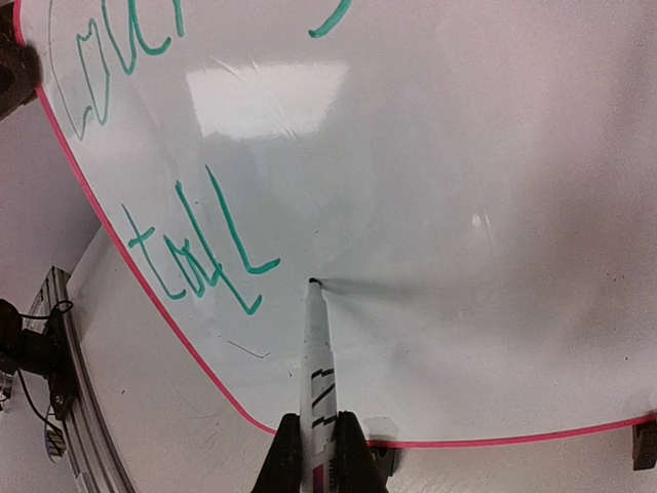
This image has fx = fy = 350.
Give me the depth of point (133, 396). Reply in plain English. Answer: Approximately 32.7 centimetres.
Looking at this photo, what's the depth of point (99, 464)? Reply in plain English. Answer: Point (99, 464) sits about 29.8 centimetres away.
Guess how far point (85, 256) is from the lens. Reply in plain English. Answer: Approximately 53.3 centimetres.
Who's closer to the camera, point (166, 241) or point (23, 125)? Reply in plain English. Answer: Looks like point (166, 241).
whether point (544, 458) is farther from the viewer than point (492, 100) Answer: Yes.
